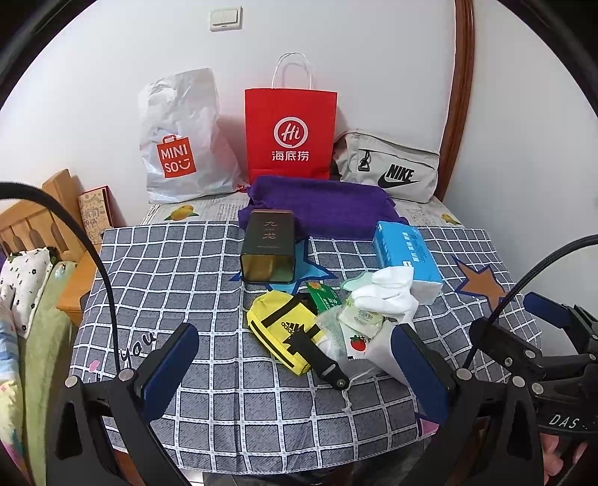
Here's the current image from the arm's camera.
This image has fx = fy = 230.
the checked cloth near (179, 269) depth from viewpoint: 0.36m
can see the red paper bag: Yes
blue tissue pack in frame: Yes
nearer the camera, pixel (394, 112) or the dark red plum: Dark red plum not visible
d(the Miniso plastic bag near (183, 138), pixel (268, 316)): 0.41m
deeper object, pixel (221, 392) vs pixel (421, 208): Pixel (421, 208)
